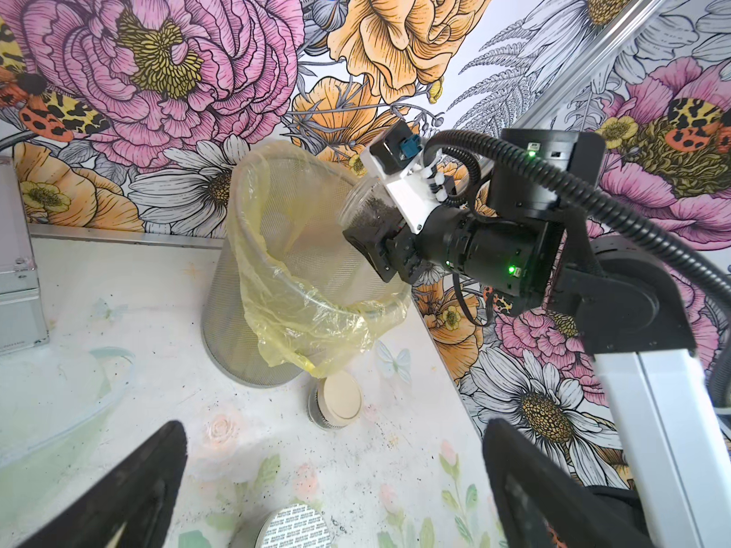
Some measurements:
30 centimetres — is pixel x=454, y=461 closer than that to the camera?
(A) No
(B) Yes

(A) No

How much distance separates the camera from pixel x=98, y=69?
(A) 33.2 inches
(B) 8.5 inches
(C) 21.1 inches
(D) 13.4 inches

(D) 13.4 inches

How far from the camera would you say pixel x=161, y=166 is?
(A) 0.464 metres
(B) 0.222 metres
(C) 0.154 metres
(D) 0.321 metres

(A) 0.464 metres

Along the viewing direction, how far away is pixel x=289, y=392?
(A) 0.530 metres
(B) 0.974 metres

(A) 0.530 metres

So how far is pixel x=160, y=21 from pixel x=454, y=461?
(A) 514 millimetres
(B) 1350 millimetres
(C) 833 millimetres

(C) 833 millimetres

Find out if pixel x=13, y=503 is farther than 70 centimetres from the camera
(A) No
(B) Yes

(A) No

